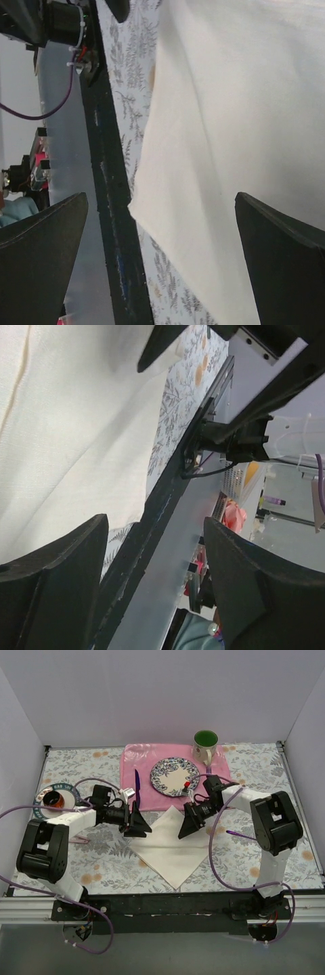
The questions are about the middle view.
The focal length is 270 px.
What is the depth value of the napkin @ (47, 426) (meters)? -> roughly 0.187 m
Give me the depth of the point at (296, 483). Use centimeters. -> roughly 317.7 cm
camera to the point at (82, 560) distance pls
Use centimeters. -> roughly 10.2 cm
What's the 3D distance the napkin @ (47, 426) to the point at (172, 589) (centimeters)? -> roughly 62.1 cm
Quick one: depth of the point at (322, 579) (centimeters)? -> roughly 6.3 cm
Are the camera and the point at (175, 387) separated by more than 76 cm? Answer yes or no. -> no
